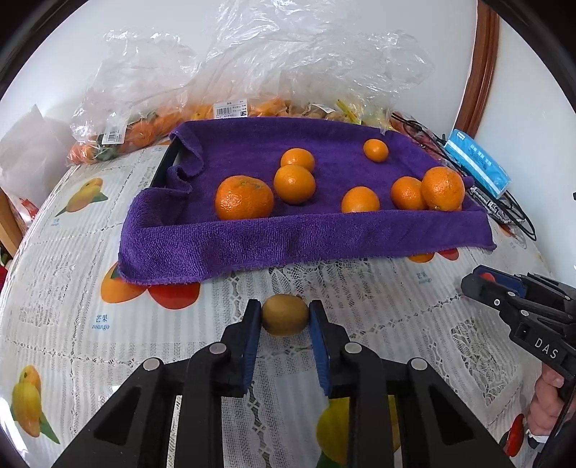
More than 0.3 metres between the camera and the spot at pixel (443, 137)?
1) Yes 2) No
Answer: 1
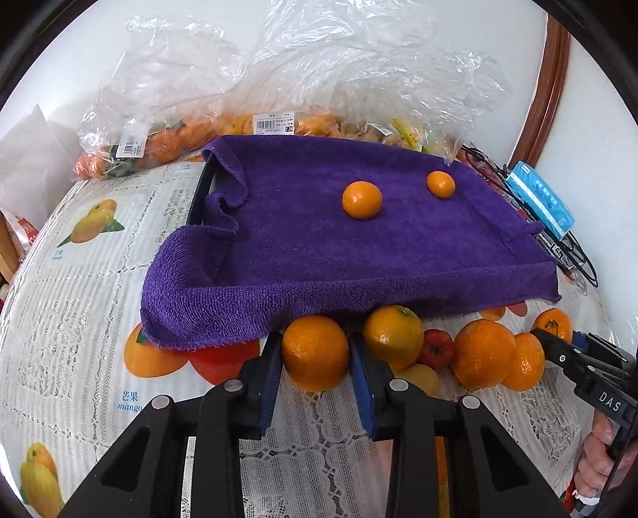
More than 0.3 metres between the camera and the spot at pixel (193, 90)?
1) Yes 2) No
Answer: 2
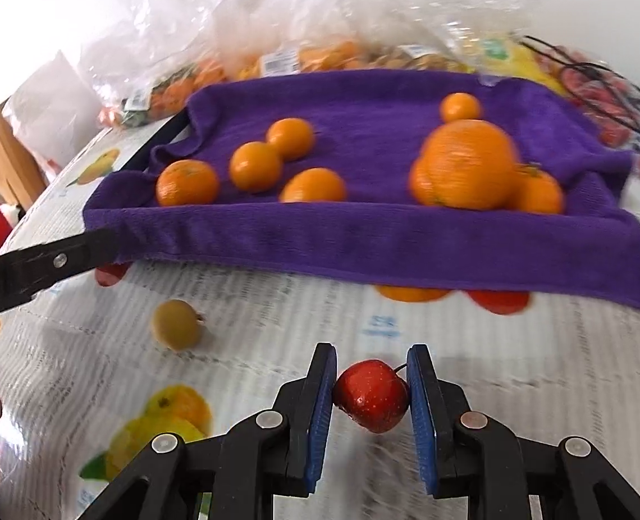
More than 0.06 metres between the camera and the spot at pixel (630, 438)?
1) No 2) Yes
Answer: 2
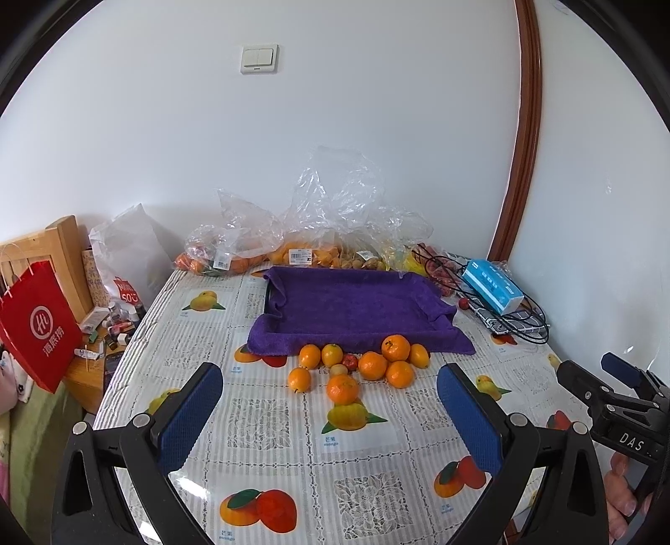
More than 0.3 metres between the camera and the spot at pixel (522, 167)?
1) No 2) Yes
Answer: 2
